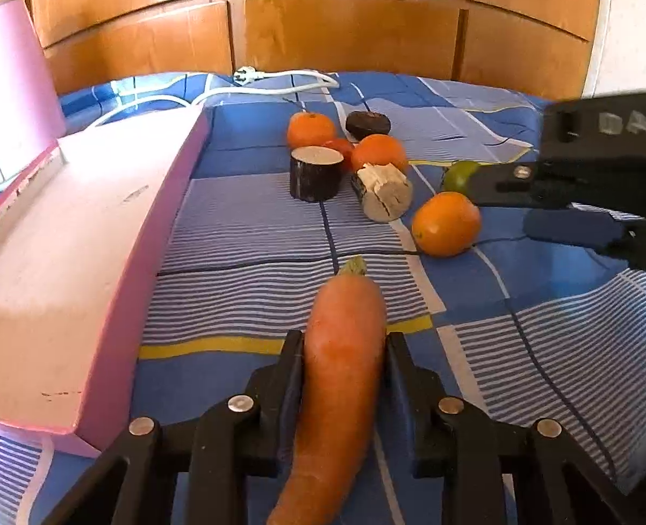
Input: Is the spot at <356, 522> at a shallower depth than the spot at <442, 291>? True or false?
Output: true
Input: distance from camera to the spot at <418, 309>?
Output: 142 millimetres
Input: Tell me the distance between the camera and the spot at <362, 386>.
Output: 97 millimetres
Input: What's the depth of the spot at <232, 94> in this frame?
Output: 342 millimetres
